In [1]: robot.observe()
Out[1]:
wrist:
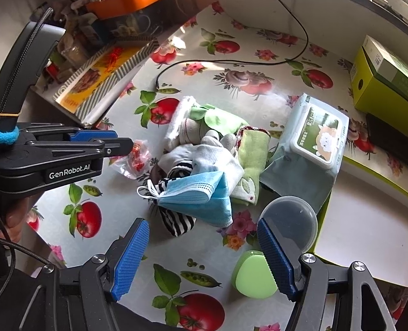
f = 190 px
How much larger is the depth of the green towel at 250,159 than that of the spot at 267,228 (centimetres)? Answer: 13.9cm.
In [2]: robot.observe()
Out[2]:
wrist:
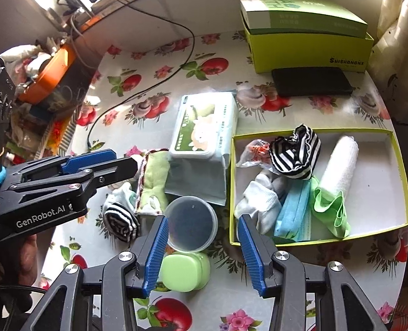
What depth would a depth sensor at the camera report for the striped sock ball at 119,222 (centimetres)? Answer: 27.4cm.
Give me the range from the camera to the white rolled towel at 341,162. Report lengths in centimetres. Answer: 20.7cm.
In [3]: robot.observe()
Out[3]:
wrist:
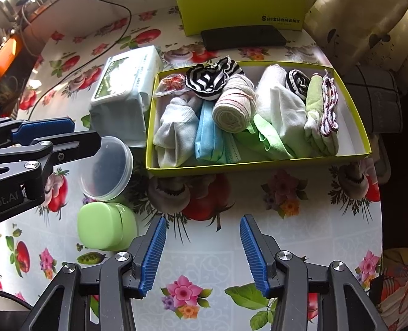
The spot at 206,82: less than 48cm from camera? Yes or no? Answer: Yes.
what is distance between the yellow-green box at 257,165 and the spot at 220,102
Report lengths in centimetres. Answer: 7.6cm.
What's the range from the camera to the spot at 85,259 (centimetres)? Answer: 20.1cm.
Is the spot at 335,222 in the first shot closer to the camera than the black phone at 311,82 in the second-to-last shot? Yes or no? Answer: Yes.
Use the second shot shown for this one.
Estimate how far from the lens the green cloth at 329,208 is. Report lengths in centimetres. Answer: 18.8cm.
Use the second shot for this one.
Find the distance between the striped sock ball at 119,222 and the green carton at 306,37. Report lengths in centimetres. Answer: 45.8cm.
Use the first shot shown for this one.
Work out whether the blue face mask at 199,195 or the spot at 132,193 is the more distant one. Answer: The spot at 132,193.
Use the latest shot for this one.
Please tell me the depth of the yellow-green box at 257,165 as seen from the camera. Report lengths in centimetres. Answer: 19.3cm.
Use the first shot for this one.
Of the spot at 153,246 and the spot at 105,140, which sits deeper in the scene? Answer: The spot at 153,246.
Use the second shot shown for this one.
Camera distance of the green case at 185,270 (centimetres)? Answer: 19.4cm.
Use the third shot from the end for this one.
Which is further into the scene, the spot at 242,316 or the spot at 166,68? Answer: The spot at 166,68.
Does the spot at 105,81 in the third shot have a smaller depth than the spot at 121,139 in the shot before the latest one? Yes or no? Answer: Yes.
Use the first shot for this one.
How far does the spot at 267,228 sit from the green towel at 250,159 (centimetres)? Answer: 14.9cm.
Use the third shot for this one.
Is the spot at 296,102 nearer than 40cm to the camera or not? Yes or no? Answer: Yes.
